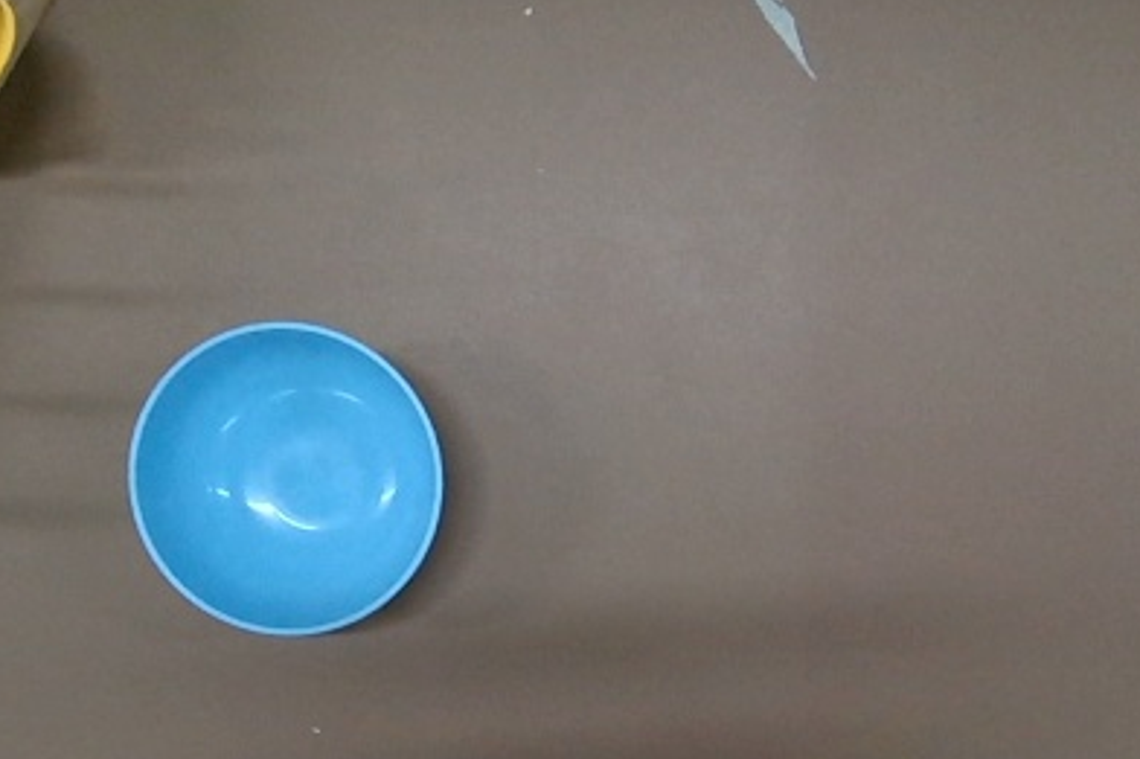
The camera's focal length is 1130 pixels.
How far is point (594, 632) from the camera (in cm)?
54.0
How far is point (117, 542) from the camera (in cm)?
53.3
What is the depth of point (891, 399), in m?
0.53
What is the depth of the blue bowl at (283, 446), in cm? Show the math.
Actual size: about 13.2 cm
Opposite edges: (129, 478), (440, 478)
Apparent size = 440 - 129 = 311 px
Depth = focal length * actual size / apparent size = 1130 * 13.2 / 311 = 48.0 cm
